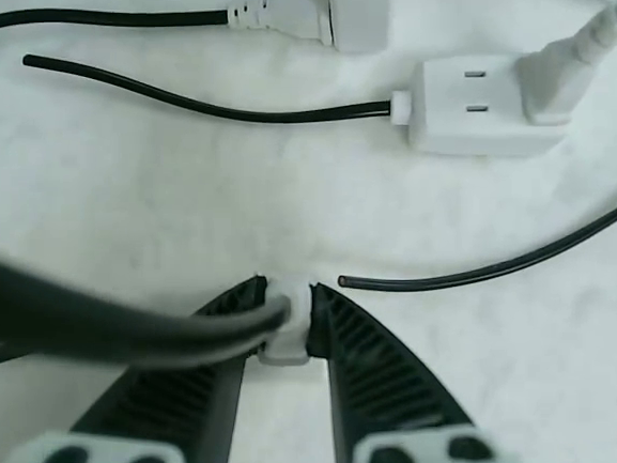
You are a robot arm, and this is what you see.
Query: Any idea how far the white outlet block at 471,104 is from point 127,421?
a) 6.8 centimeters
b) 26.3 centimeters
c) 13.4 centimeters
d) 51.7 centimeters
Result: c
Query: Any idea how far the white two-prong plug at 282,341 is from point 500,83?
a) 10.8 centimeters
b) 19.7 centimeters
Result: a
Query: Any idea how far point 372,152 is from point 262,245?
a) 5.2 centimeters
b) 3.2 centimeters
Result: a
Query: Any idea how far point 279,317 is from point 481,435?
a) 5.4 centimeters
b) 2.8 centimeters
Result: a
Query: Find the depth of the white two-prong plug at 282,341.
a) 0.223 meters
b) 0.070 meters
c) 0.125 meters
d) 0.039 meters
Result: c
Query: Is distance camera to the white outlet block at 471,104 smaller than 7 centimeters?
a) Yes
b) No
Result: b
